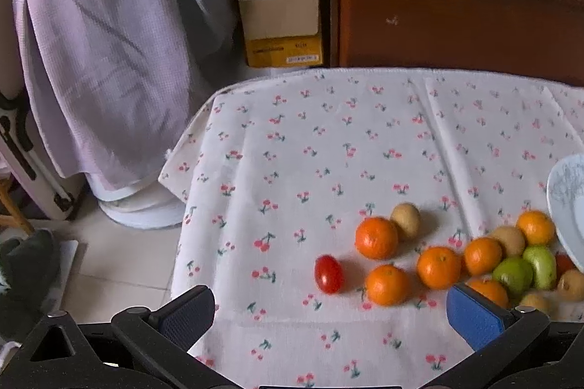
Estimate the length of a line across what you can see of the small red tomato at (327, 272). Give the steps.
Physical span ≈ 2.7 cm
Edge pixels: (325, 255), (331, 293)
Span in the image = √((331 − 325)² + (293 − 255)²) = 38 px
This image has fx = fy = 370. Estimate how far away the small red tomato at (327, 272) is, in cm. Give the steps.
Depth = focal length × physical span ÷ span in the image = 370 × 2.7 ÷ 38 = 26.3 cm
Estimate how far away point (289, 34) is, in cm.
54.6
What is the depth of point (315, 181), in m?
0.329
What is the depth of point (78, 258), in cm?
64.2
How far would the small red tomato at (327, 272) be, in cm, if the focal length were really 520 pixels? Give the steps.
Depth = focal length × physical span ÷ span in the image = 520 × 2.7 ÷ 38 = 36.9 cm
